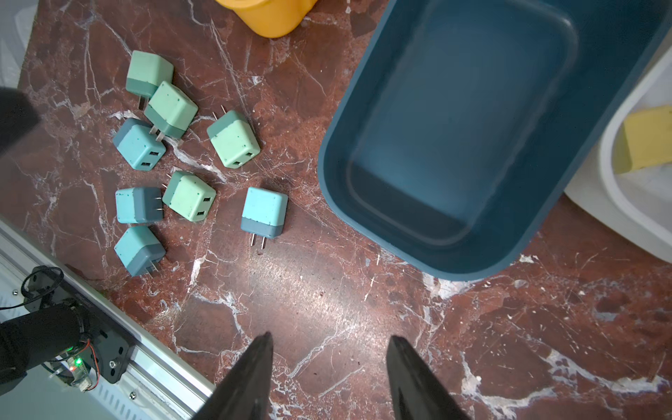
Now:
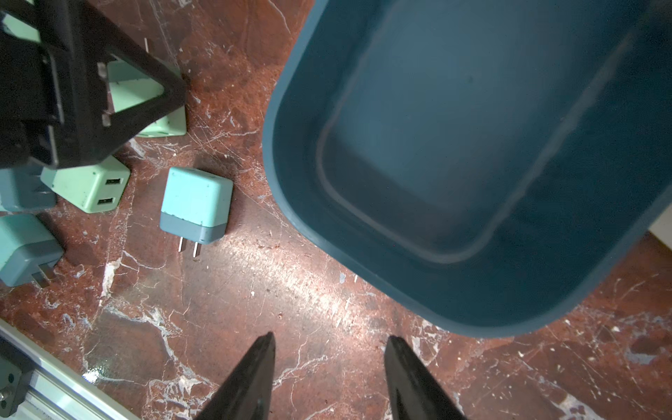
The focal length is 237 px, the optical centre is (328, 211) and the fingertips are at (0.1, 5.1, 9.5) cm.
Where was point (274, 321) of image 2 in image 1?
[318, 297]
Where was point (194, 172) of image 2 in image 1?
[265, 189]
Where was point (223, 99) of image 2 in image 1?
[281, 141]
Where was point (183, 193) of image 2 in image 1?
[258, 203]
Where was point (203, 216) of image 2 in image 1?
[271, 218]
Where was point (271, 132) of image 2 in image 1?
[323, 155]
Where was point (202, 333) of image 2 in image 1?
[263, 310]
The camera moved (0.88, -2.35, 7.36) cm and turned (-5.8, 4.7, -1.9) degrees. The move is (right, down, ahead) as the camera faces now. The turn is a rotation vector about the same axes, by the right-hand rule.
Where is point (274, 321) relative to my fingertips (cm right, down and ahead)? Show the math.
Same point in image 1: (318, 297)
Lens distortion: small
Without the rotation = (318, 297) rotated by (5.8, -4.7, 1.9) degrees = (297, 271)
Disparity in y = 271 - 321 = -50 px
Pixels from centre = 271 - 211 = 60 px
Depth = (focal length × move down - pixels from centre × move ahead) / disparity = (237 × (-2.35) - 60 × 7.36) / (-50) = (-556.95 - 441.6) / (-50) = -998.55 / (-50) = 20.0 cm
Right of the camera ≈ -4.5 cm
Down from the camera ≈ 8.7 cm
Offset = (right, down, depth) - fingertips = (-4.5, 8.7, 20.0) - (0.1, 5.1, 9.5) = (-4.6, 3.6, 10.5) cm
Between the fingers? no
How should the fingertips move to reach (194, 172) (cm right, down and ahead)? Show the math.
Same point in image 1: (265, 189)
Lens distortion: small
Without the rotation = (265, 189) rotated by (5.8, -4.7, 1.9) degrees = (244, 161)
Disparity in x = 244 - 194 = 50 px
Pixels from centre = 244 - 328 = -84 px
Depth = (focal length × move right - pixels from centre × move ahead) / disparity = (237 × 0.88 - (-84) × 7.36) / 50 = (208.56 - (-618.24)) / 50 = 826.8 / 50 = 16.5 cm
Right of the camera ≈ -9.3 cm
Down from the camera ≈ -2.5 cm
Offset = (right, down, depth) - fingertips = (-9.3, -2.5, 16.5) - (0.1, 5.1, 9.5) = (-9.4, -7.6, 7.0) cm
Between the fingers? no
